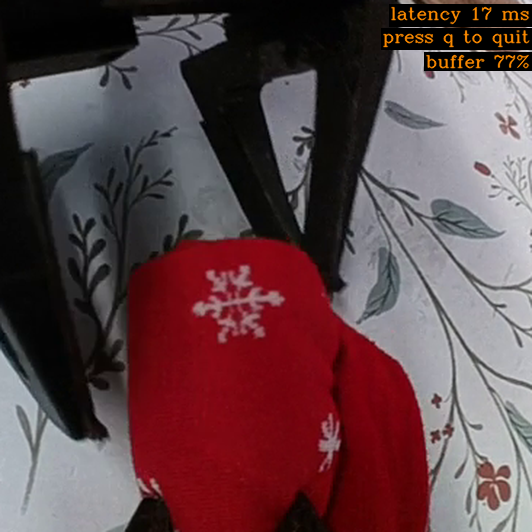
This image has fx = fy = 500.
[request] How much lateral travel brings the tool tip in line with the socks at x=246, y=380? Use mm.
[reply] right: 4
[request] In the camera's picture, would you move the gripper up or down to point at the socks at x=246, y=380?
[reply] up
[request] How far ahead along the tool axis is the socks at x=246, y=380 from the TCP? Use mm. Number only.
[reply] 7
